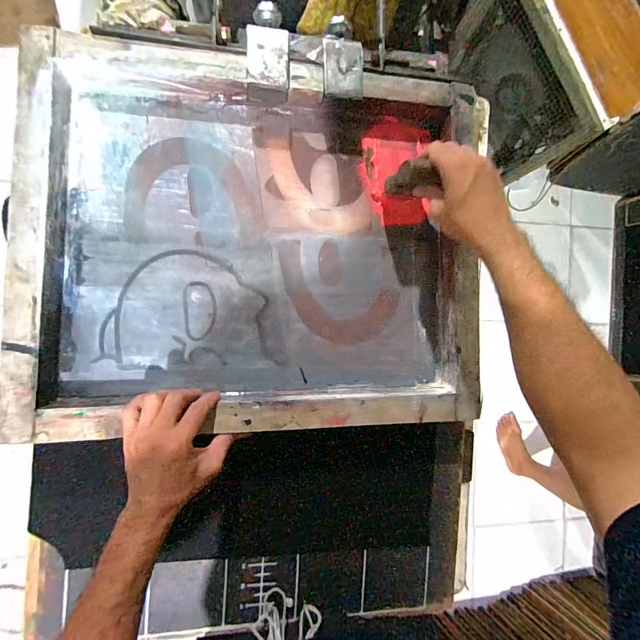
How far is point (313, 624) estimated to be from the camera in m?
0.439

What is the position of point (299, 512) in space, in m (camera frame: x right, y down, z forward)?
(-0.032, 0.301, 0.549)

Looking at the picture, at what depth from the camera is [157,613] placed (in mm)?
491

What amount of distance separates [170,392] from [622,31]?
1.194m

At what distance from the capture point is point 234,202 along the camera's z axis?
47.4cm

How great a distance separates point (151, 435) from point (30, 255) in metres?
0.248

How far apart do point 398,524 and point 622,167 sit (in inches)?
63.51

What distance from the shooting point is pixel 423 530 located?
0.538 m

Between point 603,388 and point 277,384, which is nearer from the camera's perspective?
point 603,388

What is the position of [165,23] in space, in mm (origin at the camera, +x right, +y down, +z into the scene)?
(-221, -426, 494)

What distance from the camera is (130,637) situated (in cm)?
32.5

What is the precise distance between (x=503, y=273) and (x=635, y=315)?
142.3 centimetres

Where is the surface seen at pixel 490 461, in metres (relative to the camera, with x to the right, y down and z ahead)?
(0.702, 0.578, 1.413)

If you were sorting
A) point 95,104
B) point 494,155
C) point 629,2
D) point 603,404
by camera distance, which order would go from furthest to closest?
point 494,155
point 629,2
point 95,104
point 603,404

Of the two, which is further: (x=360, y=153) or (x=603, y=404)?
(x=360, y=153)

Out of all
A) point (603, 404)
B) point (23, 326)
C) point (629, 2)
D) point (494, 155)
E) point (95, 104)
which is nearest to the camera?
point (603, 404)

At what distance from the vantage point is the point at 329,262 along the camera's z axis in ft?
1.590

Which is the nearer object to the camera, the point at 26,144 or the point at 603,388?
the point at 603,388

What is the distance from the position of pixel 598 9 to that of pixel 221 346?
109.9cm

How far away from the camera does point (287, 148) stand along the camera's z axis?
19.02 inches

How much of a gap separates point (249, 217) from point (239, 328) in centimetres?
15.3

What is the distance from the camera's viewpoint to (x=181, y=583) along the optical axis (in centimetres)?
49.5

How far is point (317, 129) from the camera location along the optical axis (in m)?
0.491
